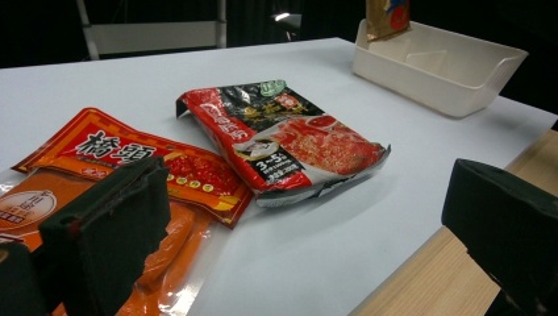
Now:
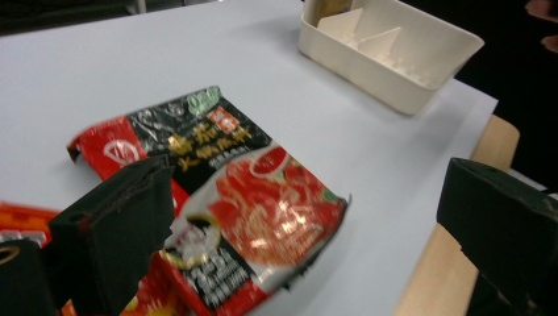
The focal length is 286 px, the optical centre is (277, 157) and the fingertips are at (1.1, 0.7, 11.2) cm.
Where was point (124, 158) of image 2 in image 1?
[212, 113]
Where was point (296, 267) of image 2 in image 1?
[338, 176]
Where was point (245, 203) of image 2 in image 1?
[300, 134]
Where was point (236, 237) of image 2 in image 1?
[291, 148]
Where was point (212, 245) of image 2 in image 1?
[273, 150]
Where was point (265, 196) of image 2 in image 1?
[316, 132]
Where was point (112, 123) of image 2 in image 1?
[206, 91]
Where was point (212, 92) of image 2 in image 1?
[279, 83]
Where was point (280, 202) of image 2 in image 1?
[328, 136]
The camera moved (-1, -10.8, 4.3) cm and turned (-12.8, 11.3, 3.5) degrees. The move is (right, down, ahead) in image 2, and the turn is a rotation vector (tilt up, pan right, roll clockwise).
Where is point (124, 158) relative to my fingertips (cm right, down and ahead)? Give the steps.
In image 1: (212, 113)
Lens distortion: small
With the camera's turn undone = (212, 113) rotated by (12.8, -11.3, -3.5) degrees = (137, 45)
Disparity in y = 45 - 158 = -113 px
Pixels from centre = 45 - 157 = -112 px
Depth = (focal length * move down - pixels from centre * move ahead) / disparity = (286 * (-10.8) - (-112) * 4.3) / (-113) = (-3088.8 - (-481.6)) / (-113) = -2607.2 / (-113) = 23.1 cm
Right of the camera ≈ -12.5 cm
Down from the camera ≈ 0.0 cm
From the fingertips = (right, down, depth) - fingertips = (-12.5, 0.0, 23.1) - (1.1, 0.7, 11.2) = (-13.6, -0.7, 11.9) cm
Would closing now pinch that exact spot? no
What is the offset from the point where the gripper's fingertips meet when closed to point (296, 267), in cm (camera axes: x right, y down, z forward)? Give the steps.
In image 1: (338, 176)
Lens distortion: small
With the camera's turn undone = (338, 176) rotated by (12.8, -11.3, -3.5) degrees = (280, 110)
Disparity in y = 110 - 267 = -157 px
Pixels from centre = 110 - 157 = -47 px
Depth = (focal length * move down - pixels from centre * move ahead) / disparity = (286 * (-10.8) - (-47) * 4.3) / (-157) = (-3088.8 - (-202.1)) / (-157) = -2886.7 / (-157) = 18.4 cm
Right of the camera = (x - centre x) * depth / focal length = (296 - 277) * 18.4 / 286 = 1.2 cm
Down from the camera = (y - centre y) * depth / focal length = (267 - 157) * 18.4 / 286 = 7.1 cm
From the fingertips = (right, down, depth) - fingertips = (1.2, 7.1, 18.4) - (1.1, 0.7, 11.2) = (0.1, 6.4, 7.2) cm
Would closing now pinch that exact spot? no
